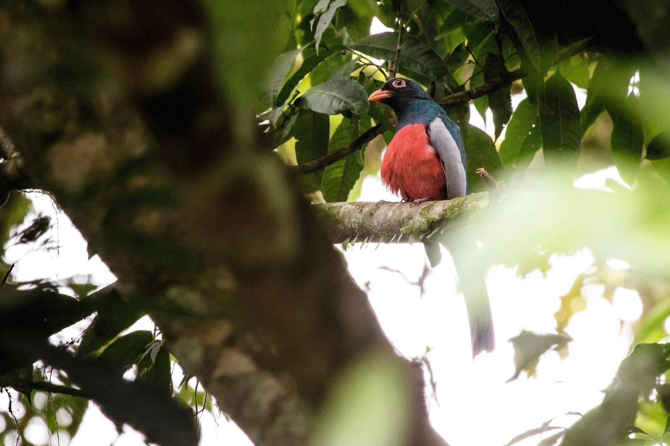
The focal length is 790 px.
[request] How far away from the viewer does the trogon bird seen at x=430, y=176 sit in meters? A rough figure will do. Just the number.
[reply] 0.93
[request] What's the z-distance of the green leaf seen at x=408, y=53 from the camera in meters? A rough figure will do. Just the number.
[reply] 0.71
[request] Need depth of the spot at x=205, y=145 from the camera. In meters, please. A rough figure will do. Just the number.
[reply] 0.35
[request] Could you estimate how far the spot at x=192, y=181 is from the camera in meters? A rough figure will do. Just the number.
[reply] 0.35
[request] For this image, is the camera closer to the spot at x=175, y=199 or not, when compared with the spot at x=560, y=131? Return a boolean.
[reply] True
[request] What is the Euclidean distance between the green leaf seen at x=408, y=53 and the trogon bird seen at x=430, y=176 in meters? A rough figure will do. Just the number.
[reply] 0.24
